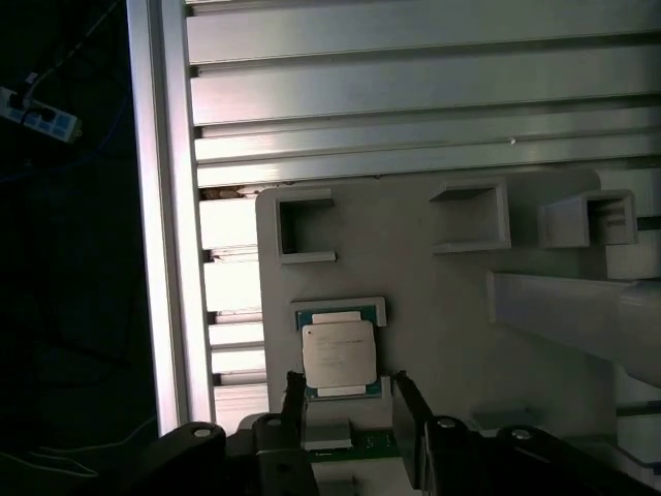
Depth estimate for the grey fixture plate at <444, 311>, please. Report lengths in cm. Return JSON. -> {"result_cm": 25.5}
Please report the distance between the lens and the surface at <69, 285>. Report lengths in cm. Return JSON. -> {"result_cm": 108.6}
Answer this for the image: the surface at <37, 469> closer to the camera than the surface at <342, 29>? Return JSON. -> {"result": false}
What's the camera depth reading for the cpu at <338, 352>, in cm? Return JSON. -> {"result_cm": 24.0}
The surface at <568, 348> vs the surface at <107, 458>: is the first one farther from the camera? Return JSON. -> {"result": false}
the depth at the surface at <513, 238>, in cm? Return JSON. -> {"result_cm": 25.5}
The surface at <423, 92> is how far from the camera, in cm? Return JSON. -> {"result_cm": 26.1}
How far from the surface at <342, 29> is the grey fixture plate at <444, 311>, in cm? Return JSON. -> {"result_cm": 19.1}
